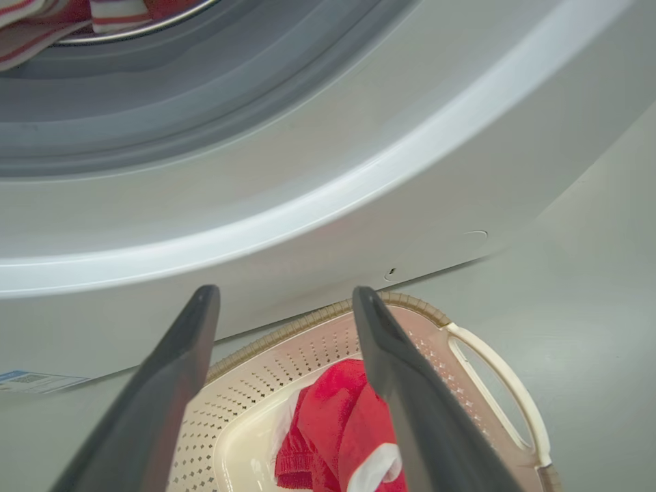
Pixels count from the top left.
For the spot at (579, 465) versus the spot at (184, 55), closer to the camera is the spot at (184, 55).
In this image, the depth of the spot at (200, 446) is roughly 30.0 centimetres.
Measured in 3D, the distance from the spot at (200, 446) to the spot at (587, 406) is 38.1 centimetres.
